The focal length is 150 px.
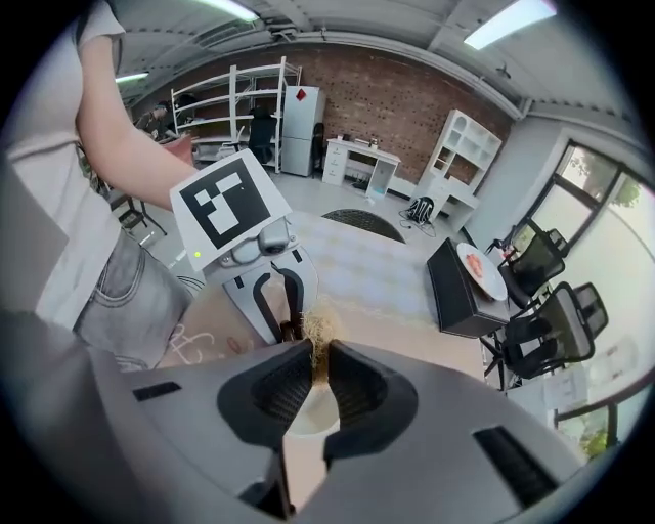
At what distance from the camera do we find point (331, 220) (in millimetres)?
429

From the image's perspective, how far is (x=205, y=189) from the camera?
94 mm

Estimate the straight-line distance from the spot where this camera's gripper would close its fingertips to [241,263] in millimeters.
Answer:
93

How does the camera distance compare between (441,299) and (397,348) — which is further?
(441,299)

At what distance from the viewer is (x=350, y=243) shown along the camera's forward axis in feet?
1.255

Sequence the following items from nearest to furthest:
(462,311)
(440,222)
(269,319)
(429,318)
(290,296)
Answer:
(269,319), (290,296), (462,311), (429,318), (440,222)

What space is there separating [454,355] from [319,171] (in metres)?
3.226

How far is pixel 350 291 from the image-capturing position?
292 mm

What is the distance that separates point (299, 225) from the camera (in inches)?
15.45

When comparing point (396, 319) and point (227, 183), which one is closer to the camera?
point (227, 183)

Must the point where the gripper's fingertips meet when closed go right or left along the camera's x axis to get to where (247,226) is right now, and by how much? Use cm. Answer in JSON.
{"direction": "left", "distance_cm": 5.5}

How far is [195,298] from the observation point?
22.6 centimetres

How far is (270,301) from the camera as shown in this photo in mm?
253

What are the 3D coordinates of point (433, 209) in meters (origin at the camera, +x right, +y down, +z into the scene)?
(1.906, -0.971, 2.264)

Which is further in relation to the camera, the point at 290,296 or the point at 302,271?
the point at 290,296

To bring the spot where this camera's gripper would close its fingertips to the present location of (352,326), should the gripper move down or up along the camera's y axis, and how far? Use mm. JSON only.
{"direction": "down", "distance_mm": 51}

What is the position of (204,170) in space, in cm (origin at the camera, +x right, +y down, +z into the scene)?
(-9.3, -7.4, 9.1)

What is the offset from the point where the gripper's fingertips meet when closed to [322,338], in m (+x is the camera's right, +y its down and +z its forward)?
(0.007, 0.000, 0.000)

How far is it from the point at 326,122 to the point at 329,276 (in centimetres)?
317.9

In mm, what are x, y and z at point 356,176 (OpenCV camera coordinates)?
(623, -1669, 2639)

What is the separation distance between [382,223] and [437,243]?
76.32 inches

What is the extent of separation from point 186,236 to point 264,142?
2.895m

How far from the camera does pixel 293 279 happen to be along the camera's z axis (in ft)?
0.558

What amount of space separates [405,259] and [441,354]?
9.46 inches

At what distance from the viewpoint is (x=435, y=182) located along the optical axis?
1996mm

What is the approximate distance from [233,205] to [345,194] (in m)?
2.593

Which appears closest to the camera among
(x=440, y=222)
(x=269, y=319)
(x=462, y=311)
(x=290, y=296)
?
(x=269, y=319)
